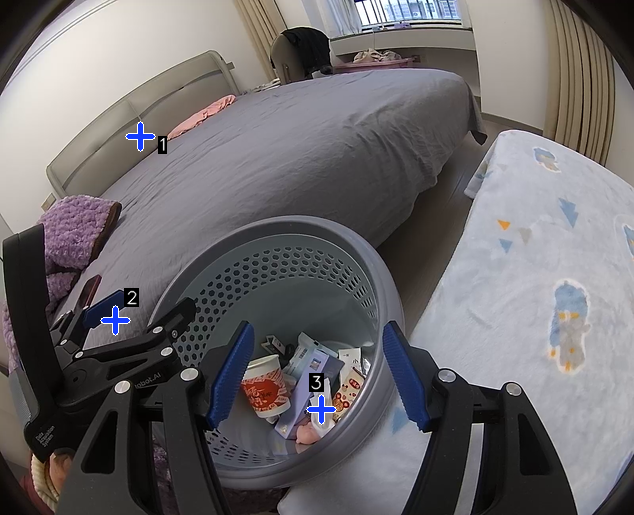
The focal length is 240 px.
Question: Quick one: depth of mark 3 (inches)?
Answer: 12.1 inches.

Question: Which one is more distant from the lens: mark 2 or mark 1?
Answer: Mark 1.

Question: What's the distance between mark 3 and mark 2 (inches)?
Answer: 12.7 inches.

